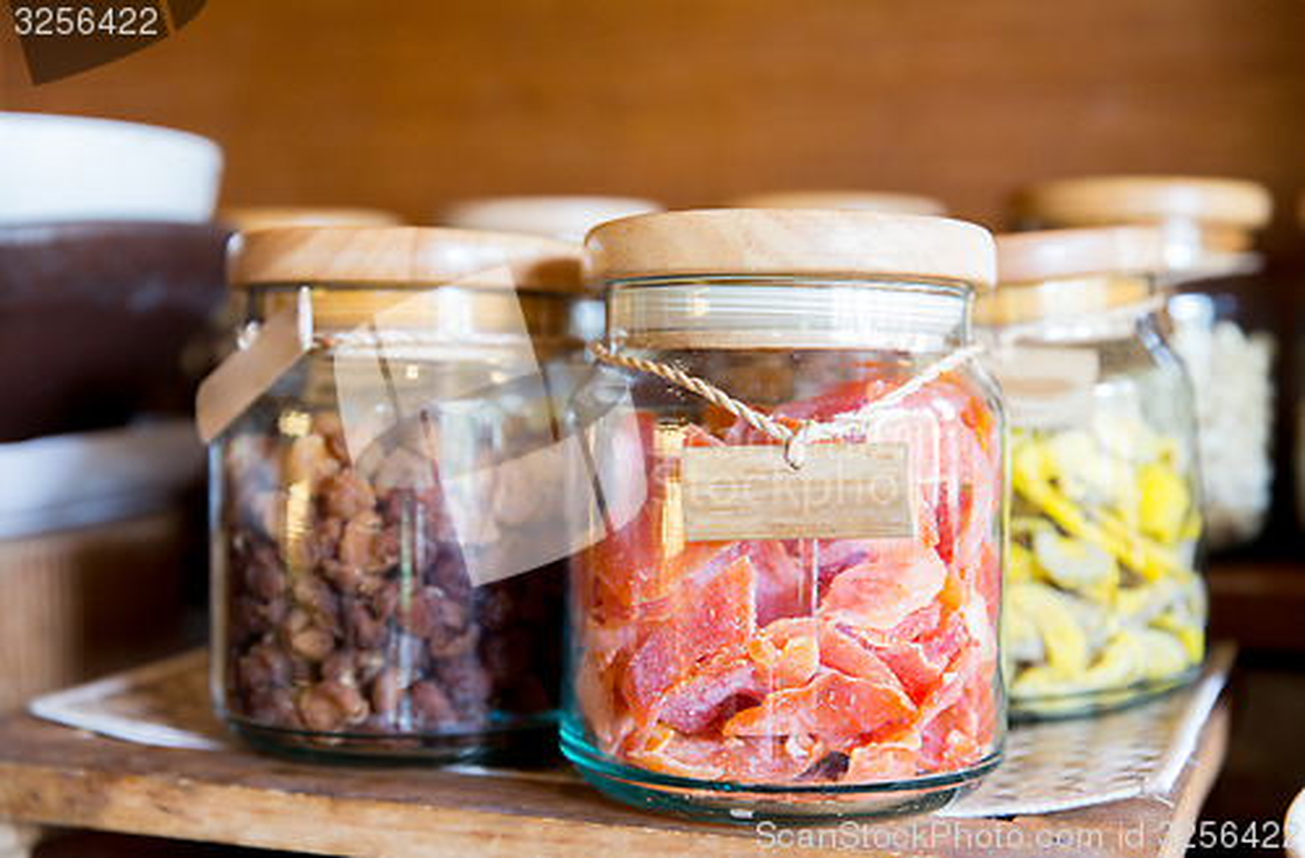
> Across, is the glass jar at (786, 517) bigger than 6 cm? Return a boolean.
true
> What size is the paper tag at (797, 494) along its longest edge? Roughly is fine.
around 5 cm
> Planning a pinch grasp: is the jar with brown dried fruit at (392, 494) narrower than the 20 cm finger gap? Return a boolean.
true
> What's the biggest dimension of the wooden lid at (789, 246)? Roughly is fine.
around 10 cm
